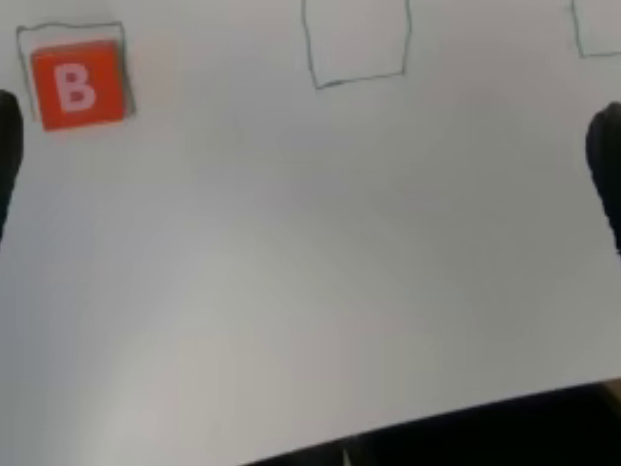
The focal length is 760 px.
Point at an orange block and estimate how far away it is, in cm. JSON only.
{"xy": [78, 71], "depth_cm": 27.7}
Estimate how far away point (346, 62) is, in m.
0.30
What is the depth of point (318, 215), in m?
0.32
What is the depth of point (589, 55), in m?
0.31
